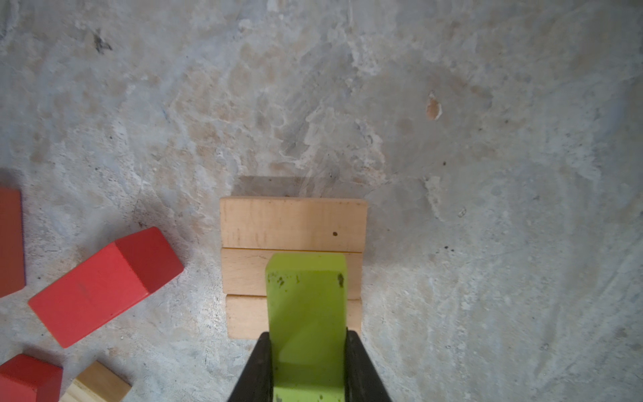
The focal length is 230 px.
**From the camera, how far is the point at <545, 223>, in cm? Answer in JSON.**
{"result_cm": 12.3}

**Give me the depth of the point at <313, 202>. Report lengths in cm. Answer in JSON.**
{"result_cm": 11.3}

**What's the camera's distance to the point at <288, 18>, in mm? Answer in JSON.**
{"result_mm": 112}

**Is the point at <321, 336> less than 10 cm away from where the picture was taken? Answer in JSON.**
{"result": true}

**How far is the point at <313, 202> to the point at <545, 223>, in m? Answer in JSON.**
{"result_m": 0.128}

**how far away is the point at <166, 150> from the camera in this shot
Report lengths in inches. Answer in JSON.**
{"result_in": 5.0}

